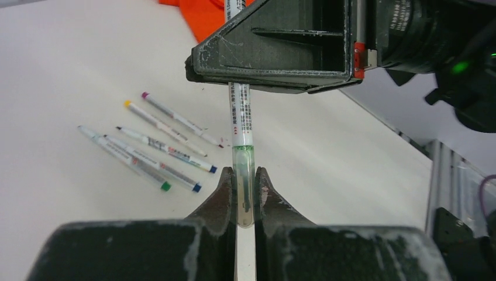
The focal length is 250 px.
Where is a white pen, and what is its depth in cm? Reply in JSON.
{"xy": [179, 137], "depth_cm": 33.1}
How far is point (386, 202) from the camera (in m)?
0.412
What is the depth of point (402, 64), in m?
0.187
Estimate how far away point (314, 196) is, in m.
0.368
